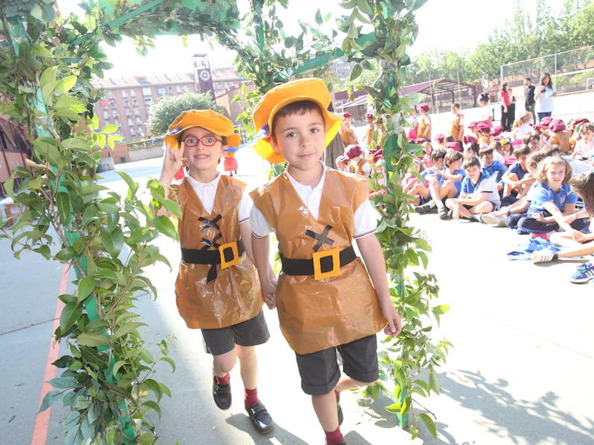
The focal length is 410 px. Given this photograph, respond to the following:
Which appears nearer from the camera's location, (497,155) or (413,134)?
(497,155)

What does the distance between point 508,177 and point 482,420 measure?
461 cm

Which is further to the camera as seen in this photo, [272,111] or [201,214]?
[201,214]

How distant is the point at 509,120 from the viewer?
13.2 m

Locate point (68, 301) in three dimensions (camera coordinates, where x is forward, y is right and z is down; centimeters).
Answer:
(141, -80, 28)

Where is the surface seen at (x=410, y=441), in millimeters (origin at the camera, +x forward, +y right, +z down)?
(2039, 562, 1089)

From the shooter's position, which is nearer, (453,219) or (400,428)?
(400,428)

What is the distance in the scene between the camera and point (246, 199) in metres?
2.12

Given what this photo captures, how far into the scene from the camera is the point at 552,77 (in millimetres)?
18900

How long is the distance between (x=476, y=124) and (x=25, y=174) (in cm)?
884

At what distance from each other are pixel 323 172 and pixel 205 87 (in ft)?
192

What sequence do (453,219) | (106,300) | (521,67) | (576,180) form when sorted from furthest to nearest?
(521,67) → (453,219) → (576,180) → (106,300)

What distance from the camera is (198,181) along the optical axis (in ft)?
6.97

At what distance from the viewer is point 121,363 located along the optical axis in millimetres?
1499

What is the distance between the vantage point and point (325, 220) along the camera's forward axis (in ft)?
5.51

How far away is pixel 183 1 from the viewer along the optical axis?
2.08m

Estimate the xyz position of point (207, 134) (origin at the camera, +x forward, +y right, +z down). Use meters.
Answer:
(2.10, -0.46, -0.46)

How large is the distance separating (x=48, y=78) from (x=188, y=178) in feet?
2.96

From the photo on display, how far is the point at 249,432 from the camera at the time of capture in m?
2.24

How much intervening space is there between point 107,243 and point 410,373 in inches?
67.6

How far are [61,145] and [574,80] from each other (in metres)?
22.9

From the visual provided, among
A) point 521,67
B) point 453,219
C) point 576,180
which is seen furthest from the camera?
point 521,67

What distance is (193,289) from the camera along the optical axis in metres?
2.09
